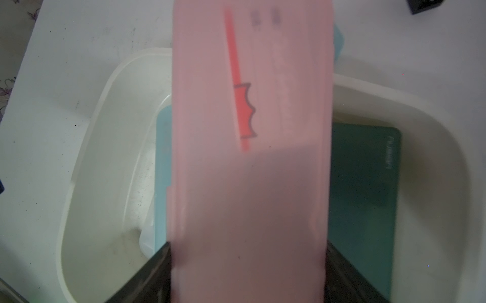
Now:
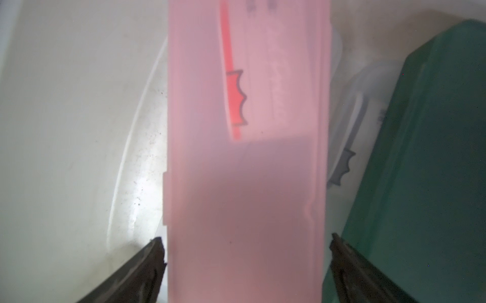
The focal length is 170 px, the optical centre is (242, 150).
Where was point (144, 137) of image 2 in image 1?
[140, 166]
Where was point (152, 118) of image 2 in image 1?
[144, 156]
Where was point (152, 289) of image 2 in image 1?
on the gripper
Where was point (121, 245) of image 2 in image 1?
[127, 231]
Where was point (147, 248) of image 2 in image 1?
on the gripper
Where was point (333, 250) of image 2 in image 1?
on the gripper
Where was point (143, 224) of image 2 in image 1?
[139, 217]
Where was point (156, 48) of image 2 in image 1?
[147, 119]
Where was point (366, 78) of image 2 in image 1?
hidden
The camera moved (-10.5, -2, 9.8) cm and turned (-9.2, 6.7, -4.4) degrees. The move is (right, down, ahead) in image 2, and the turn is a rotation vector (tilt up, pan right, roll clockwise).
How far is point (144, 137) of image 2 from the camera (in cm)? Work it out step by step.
Same point in image 1: (140, 166)
Lens distortion: small
With the camera's turn undone = (140, 166) rotated by (9.2, -6.7, 4.4) degrees = (111, 129)
Shift in x = 111 - 144 = -33 px
Pixels from centre = 111 - 242 = -131 px
Depth = (focal length * move right - pixels from centre * move ahead) / shift = (170 * (-10.5) - (-131) * 9.8) / (-33) = (-1785 - (-1283.8)) / (-33) = -501.2 / (-33) = 15.2 cm
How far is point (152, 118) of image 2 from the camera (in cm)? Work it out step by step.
Same point in image 1: (144, 156)
Lens distortion: small
With the camera's turn undone = (144, 156) rotated by (9.2, -6.7, 4.4) degrees = (115, 119)
Shift in x = 115 - 152 = -37 px
Pixels from centre = 115 - 242 = -127 px
Depth = (focal length * move right - pixels from centre * move ahead) / shift = (170 * (-10.5) - (-127) * 9.8) / (-37) = (-1785 - (-1244.6)) / (-37) = -540.4 / (-37) = 14.6 cm
